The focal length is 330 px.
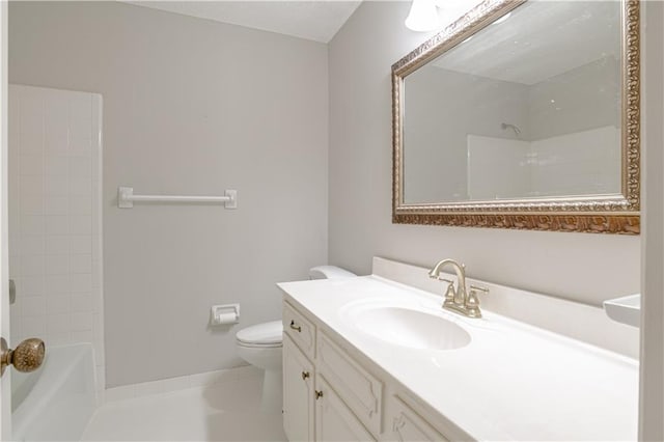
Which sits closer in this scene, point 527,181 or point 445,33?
point 527,181

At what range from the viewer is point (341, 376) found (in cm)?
94

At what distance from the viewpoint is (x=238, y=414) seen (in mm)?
1832

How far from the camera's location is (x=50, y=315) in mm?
1790

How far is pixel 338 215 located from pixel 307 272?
1.54ft

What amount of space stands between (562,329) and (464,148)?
676mm

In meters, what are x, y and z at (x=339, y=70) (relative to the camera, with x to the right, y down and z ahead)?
(0.05, -1.00, 2.18)

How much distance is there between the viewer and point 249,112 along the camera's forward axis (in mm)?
2164

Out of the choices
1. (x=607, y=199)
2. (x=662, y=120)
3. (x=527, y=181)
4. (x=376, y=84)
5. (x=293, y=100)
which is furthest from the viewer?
(x=293, y=100)

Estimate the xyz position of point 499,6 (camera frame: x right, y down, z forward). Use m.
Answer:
(0.54, -0.68, 1.05)

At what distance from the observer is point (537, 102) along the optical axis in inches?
38.2

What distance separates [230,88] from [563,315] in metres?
2.09

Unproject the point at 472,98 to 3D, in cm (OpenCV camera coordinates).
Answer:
(52, -45, 121)

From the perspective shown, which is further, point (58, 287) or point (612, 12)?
point (58, 287)

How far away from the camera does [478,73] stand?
1.18m

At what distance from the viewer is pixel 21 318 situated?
68.4 inches

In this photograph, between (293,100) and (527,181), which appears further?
(293,100)

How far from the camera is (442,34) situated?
4.18ft

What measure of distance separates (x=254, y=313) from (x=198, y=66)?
1618 mm

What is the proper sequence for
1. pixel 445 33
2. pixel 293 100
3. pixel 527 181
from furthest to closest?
pixel 293 100 > pixel 445 33 > pixel 527 181

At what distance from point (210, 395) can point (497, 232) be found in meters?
1.89

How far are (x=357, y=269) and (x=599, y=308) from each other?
1.29m

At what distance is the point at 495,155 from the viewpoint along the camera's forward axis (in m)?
1.11
